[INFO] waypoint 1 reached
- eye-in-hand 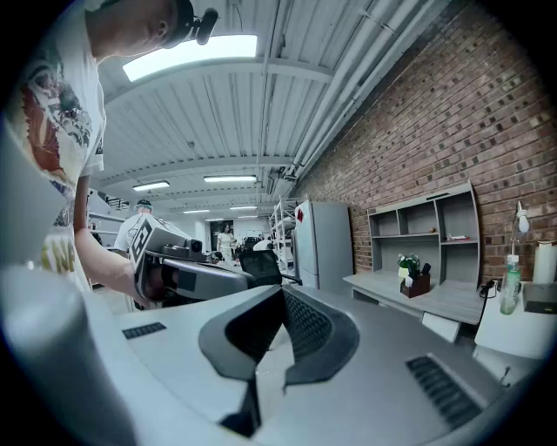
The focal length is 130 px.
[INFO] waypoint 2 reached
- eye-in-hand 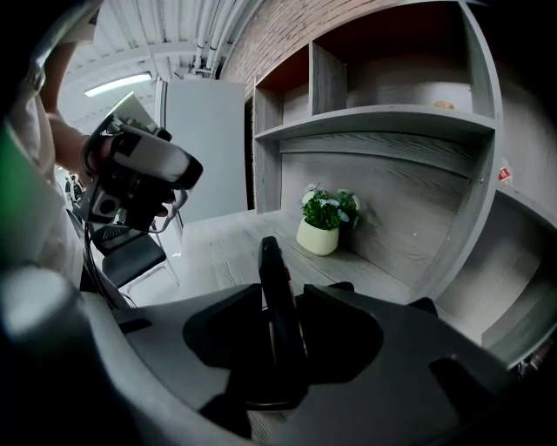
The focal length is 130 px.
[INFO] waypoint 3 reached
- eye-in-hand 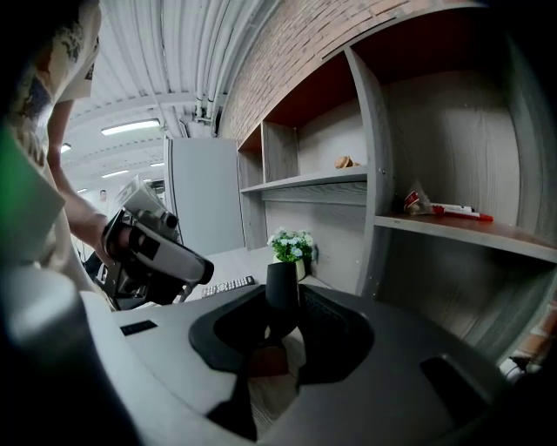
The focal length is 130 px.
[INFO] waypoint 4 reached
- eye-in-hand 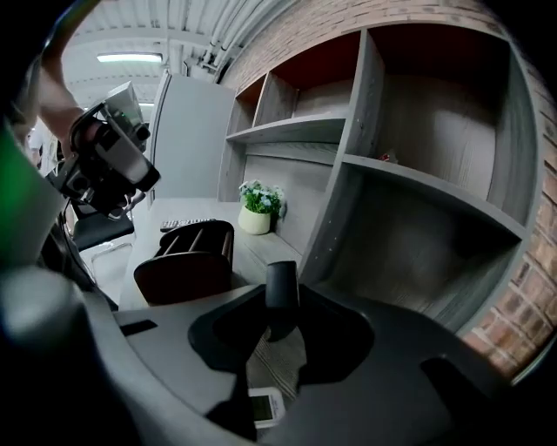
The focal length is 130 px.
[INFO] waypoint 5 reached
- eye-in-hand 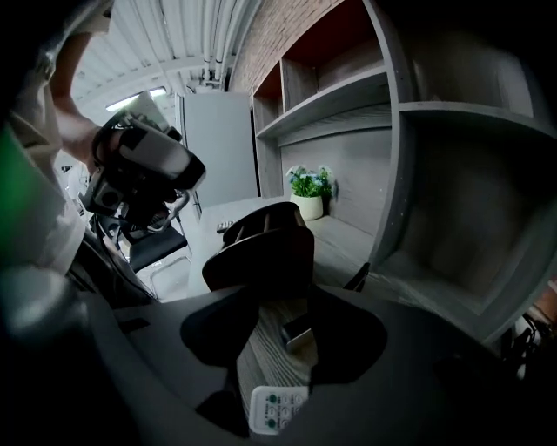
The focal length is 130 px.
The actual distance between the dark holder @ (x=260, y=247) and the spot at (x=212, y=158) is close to 0.99 m.
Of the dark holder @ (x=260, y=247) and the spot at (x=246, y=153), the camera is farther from the spot at (x=246, y=153).
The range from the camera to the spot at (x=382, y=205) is 0.28 m.
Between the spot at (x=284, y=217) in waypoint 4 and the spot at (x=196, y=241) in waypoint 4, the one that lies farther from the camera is the spot at (x=284, y=217) in waypoint 4.
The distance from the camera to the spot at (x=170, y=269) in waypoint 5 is 1.17 m.
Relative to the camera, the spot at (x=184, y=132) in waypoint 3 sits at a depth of 2.16 m.
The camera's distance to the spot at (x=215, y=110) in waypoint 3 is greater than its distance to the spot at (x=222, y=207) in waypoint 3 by 0.73 m.
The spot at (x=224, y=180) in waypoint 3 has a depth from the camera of 0.95 m.
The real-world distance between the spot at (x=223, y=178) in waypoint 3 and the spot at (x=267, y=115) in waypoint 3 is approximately 0.75 m.
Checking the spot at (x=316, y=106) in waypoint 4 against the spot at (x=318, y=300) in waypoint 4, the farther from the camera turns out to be the spot at (x=316, y=106) in waypoint 4.
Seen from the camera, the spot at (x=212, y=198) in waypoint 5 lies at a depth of 0.95 m.
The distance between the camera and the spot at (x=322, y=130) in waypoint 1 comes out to 1.56 m.
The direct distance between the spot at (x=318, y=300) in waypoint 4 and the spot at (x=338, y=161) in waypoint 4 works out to 0.17 m.
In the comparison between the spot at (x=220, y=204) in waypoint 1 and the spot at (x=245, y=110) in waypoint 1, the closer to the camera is the spot at (x=245, y=110) in waypoint 1.
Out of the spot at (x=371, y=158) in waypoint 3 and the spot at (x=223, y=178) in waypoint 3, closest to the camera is the spot at (x=371, y=158) in waypoint 3.
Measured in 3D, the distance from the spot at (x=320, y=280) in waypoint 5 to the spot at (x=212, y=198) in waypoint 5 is 1.00 m.
